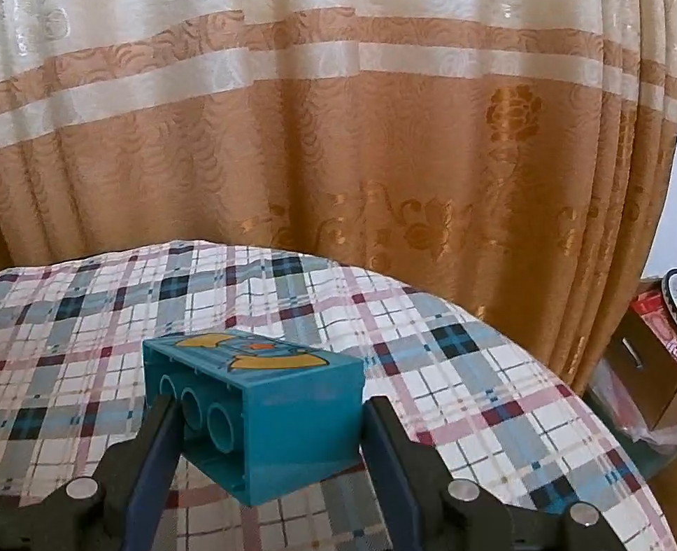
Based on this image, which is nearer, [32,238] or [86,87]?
[86,87]

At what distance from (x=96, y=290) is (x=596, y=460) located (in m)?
0.335

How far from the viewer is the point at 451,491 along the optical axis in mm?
76

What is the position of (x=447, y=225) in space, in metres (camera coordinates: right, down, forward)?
(0.141, -0.063, 0.534)

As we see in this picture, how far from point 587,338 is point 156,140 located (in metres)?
0.661

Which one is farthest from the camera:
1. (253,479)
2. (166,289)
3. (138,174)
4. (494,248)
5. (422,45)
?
(494,248)

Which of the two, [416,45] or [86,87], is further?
[416,45]

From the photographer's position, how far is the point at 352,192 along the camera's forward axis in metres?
0.422

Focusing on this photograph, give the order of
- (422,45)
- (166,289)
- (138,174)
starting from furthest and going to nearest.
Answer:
(422,45) > (138,174) > (166,289)

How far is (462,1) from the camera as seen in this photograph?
0.383 m

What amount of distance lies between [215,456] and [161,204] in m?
0.317

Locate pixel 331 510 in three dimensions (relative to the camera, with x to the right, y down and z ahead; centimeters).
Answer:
(0.0, 9.4, 15.4)

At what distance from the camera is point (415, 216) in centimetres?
52.8

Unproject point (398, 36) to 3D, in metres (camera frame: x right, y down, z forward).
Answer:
(0.074, -0.259, 0.415)

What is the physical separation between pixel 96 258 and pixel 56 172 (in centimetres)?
10.2

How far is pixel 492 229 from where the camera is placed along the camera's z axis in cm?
59.3

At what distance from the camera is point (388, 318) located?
252mm

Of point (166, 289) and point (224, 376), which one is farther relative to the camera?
point (166, 289)

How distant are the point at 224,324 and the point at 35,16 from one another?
0.326 metres

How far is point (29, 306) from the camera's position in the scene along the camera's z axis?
26.8 cm

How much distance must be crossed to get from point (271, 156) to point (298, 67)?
0.095 meters

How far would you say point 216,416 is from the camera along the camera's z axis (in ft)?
0.327

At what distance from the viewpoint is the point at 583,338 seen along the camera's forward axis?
1.974 ft
